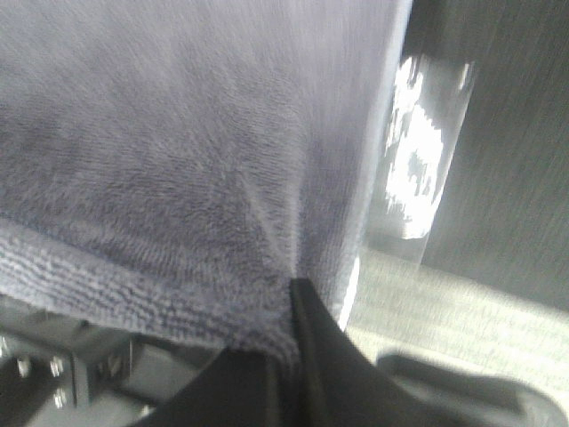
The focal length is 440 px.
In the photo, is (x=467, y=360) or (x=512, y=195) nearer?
(x=512, y=195)

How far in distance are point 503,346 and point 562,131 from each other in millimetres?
143

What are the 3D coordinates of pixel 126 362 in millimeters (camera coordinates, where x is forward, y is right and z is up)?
(415, -146, -152)

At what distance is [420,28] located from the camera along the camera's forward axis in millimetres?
221

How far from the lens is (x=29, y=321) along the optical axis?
376 mm

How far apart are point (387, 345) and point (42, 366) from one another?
0.854 ft

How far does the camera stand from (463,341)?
294mm

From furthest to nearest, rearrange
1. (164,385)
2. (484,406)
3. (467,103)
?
1. (164,385)
2. (484,406)
3. (467,103)

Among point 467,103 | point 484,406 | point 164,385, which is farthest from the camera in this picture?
point 164,385

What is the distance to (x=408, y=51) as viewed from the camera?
0.743 feet

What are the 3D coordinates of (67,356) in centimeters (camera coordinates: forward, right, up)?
(34.1, -16.5, -12.0)

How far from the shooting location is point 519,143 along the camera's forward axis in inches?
9.17

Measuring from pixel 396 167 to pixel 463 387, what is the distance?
143 millimetres

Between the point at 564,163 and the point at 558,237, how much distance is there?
0.146 ft

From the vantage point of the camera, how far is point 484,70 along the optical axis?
22.2 centimetres

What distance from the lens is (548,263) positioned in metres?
0.26

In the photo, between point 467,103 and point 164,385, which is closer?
point 467,103

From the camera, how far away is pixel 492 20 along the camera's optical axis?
0.21 metres

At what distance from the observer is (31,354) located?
13.57 inches

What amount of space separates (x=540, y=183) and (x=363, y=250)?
0.10 meters

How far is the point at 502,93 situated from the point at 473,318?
142 millimetres

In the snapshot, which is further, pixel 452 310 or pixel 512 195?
pixel 452 310

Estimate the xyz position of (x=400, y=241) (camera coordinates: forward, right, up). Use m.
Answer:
(0.274, 0.071, -0.027)
